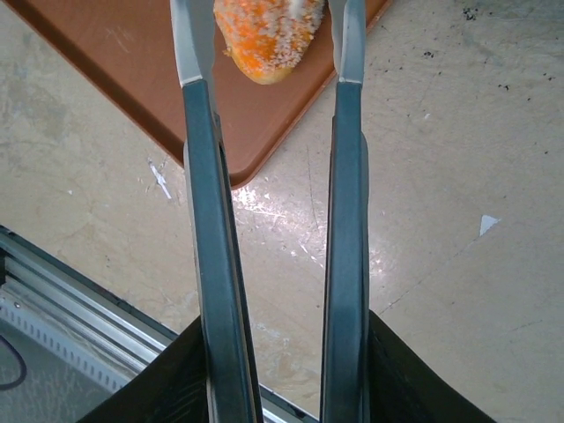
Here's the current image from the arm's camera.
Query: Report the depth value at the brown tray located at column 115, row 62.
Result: ~10.2 inches
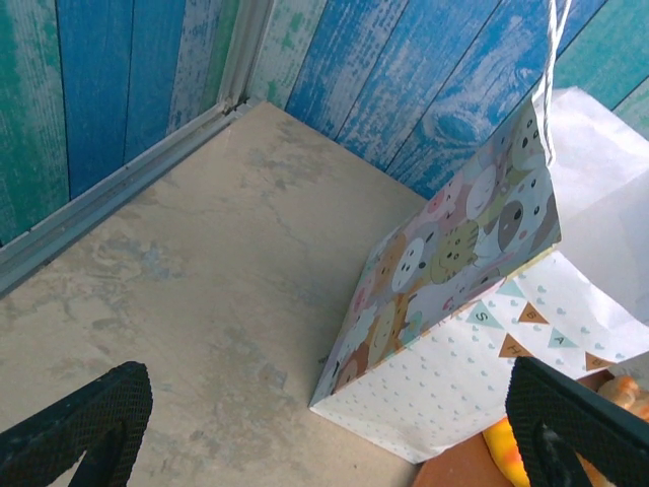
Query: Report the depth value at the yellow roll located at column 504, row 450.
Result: ~14.7 inches
